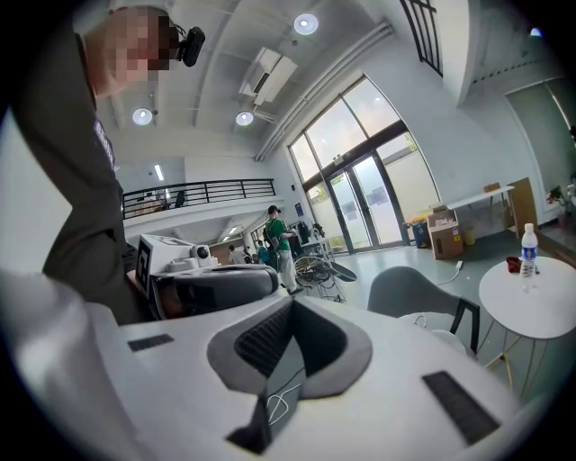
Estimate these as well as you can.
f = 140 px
Of the chair @ (409, 291) and the spot at (358, 132), is the latter farther from the camera? Answer yes or no.
Yes
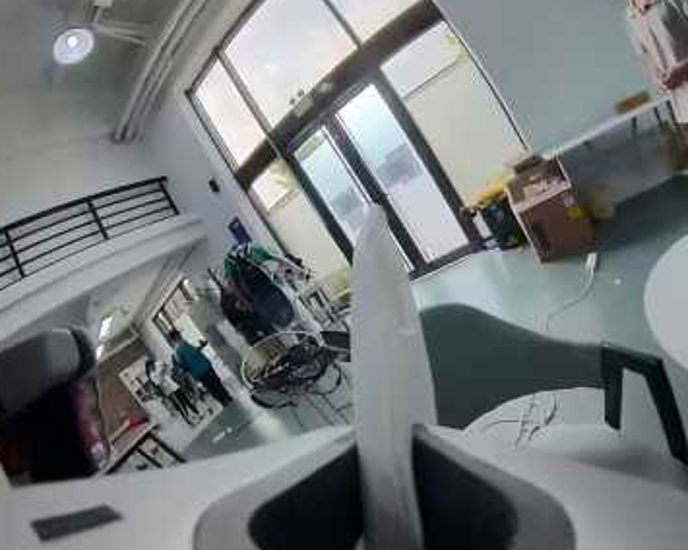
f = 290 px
Of the spot at (572, 248) and the chair @ (524, 353), is the latter farther from the camera? Answer yes or no.
No
